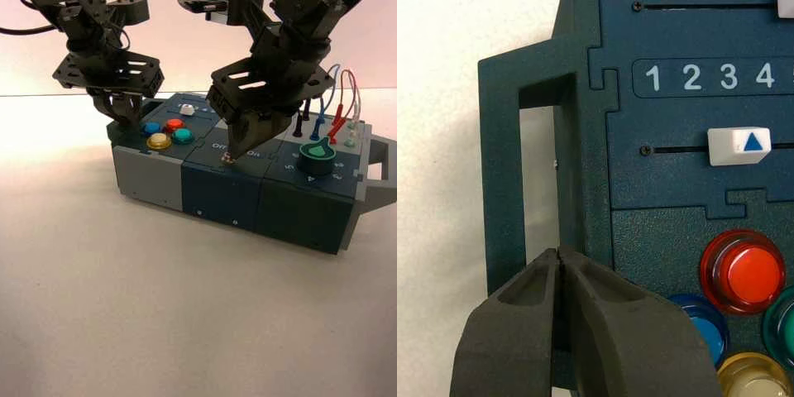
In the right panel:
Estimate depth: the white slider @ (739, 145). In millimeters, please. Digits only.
134
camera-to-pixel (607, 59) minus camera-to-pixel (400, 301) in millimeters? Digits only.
-59
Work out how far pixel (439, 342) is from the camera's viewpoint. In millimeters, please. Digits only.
203
